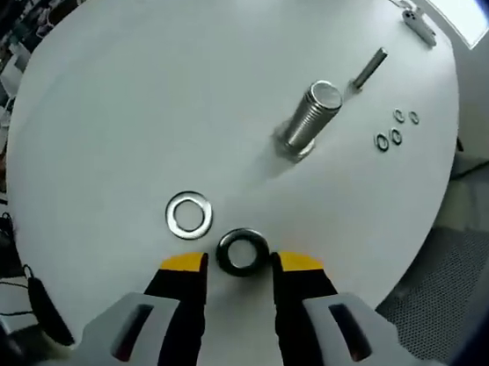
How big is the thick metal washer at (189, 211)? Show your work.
Actual size ≈ 3.6 cm
Edge pixels: (189, 191), (189, 240)
Size in pixels = 240 − 191 = 49 px
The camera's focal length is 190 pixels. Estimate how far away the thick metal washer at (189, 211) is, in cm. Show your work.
Distance = focal length × actual size ÷ size in pixels = 190 × 3.6 ÷ 49 = 14.0 cm
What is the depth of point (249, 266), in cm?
12.3
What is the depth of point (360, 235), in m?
0.124
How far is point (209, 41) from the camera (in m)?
0.169
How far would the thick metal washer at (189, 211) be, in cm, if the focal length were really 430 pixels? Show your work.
Distance = focal length × actual size ÷ size in pixels = 430 × 3.6 ÷ 49 = 31.6 cm
